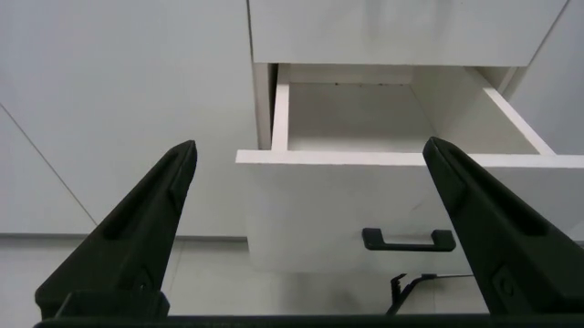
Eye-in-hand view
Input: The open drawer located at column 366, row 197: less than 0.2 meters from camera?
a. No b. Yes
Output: a
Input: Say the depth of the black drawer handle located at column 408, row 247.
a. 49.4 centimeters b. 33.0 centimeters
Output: b
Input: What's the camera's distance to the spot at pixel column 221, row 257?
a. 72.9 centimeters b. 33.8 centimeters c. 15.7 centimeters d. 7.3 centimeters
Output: a
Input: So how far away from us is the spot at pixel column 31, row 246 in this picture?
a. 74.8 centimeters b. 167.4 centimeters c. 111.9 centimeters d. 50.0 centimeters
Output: a
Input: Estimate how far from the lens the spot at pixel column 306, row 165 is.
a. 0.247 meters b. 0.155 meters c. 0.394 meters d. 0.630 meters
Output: a
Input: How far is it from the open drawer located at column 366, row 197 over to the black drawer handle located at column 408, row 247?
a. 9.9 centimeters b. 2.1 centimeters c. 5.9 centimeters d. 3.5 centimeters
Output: a
